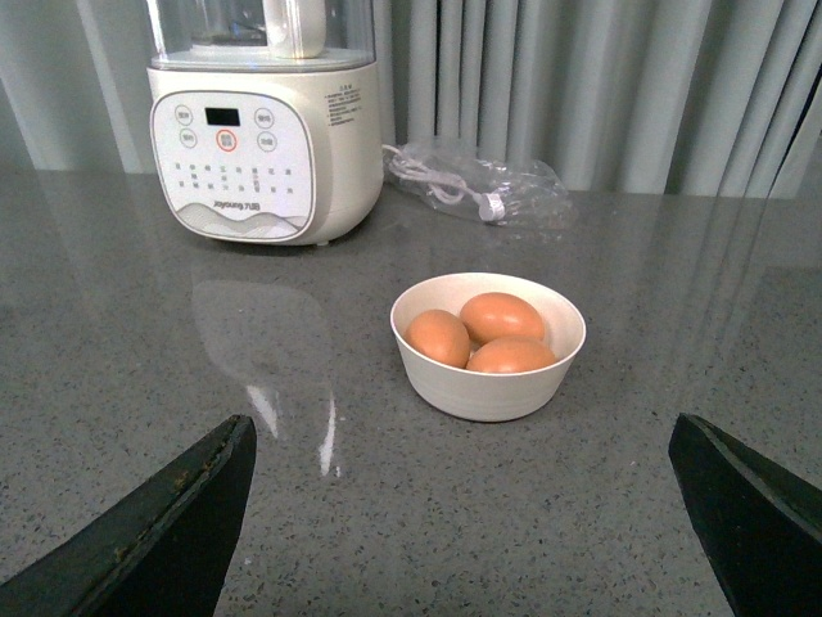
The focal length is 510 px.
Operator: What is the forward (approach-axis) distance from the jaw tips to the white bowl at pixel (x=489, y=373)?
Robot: The white bowl is 141 millimetres ahead.
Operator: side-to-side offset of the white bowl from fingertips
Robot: Estimate: 32 millimetres right.
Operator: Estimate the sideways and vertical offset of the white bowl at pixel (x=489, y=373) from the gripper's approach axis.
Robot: The gripper should go 32 millimetres right and 91 millimetres down.
